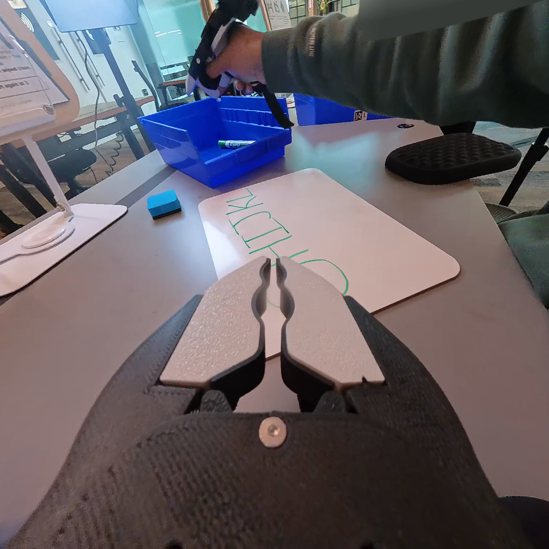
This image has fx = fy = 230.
Q1. Tell me the distance from the camera to the surface at (116,334). Answer in centimeters. Digits only.
A1. 22.8

Q2. please estimate depth for the surface at (29,356)
Answer in centimeters. Digits only.
A2. 22.5

Q3. Distance from camera to the surface at (485,179): does it exceed 69 cm?
A3. yes

Q4. What distance separates the surface at (58,468) from the surface at (71,239)? Answer in centimeters. Digits only.
A4. 33.8

Q5. The surface at (29,273) — depth? Answer in centimeters. Digits only.
A5. 32.0

Q6. Measure how far the surface at (497,310) and the surface at (116,334) are from each other. Answer in centimeters. Digits only.
A6. 34.4

